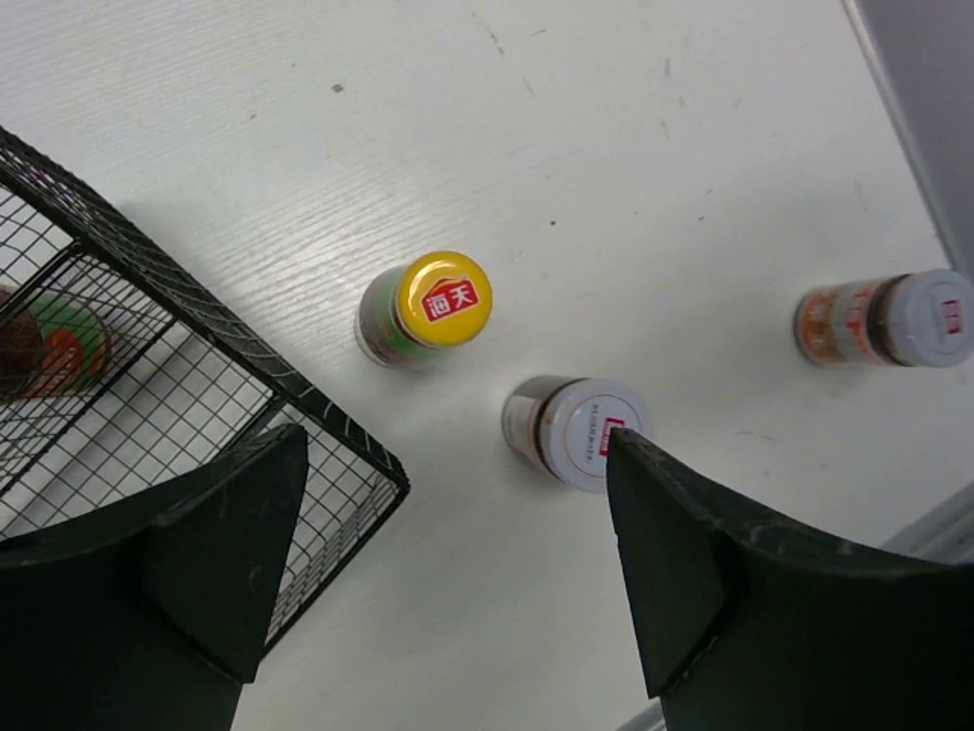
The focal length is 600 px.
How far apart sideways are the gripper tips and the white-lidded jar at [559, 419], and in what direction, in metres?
I'd say 0.049 metres to the right.

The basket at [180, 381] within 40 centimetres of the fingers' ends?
yes

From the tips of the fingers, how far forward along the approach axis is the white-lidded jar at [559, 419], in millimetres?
99 millimetres forward.

